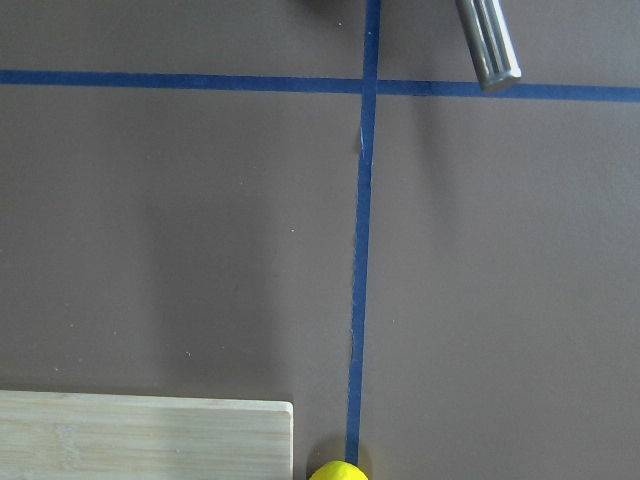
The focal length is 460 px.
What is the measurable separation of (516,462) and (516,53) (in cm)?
30.7

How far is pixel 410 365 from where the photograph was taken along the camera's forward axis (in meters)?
0.35

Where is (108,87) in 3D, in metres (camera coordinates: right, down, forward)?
(-0.154, -0.109, 0.335)

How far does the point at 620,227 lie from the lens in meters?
0.34

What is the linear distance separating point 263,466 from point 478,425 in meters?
0.17

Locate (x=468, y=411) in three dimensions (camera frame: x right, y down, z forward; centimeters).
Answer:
(11.3, 13.3, 35.6)

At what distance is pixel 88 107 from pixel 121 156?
42mm

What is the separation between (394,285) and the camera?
34.6 centimetres

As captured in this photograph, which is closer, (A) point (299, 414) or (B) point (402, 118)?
(B) point (402, 118)

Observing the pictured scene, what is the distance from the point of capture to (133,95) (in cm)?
33.5

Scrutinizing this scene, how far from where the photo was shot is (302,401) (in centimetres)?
35.9

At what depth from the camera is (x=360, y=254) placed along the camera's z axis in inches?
13.53

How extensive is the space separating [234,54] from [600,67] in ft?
0.85

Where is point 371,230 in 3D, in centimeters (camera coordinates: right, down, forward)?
(3.7, -0.6, 34.1)

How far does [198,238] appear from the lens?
0.35 meters

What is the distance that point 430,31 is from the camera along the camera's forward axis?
32.4 cm

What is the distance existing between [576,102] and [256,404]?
321mm

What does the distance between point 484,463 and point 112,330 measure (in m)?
0.31

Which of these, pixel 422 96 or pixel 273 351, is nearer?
pixel 422 96

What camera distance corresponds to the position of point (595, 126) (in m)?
0.33
